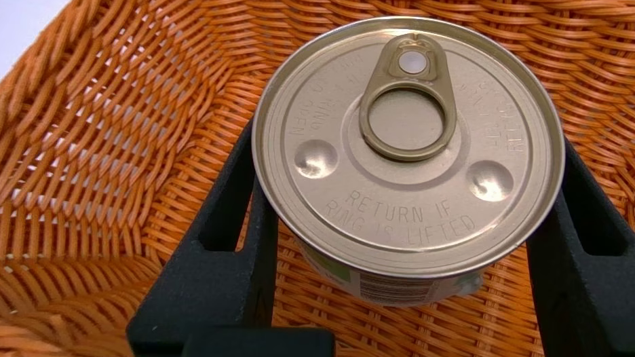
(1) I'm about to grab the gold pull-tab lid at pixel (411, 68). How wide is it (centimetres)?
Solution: 2.0
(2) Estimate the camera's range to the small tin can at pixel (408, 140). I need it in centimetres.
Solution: 9.4
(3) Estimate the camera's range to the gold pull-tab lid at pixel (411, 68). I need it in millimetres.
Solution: 102
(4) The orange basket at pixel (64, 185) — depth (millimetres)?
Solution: 182
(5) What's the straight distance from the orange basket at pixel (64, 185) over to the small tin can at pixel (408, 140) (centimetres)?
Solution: 16.1
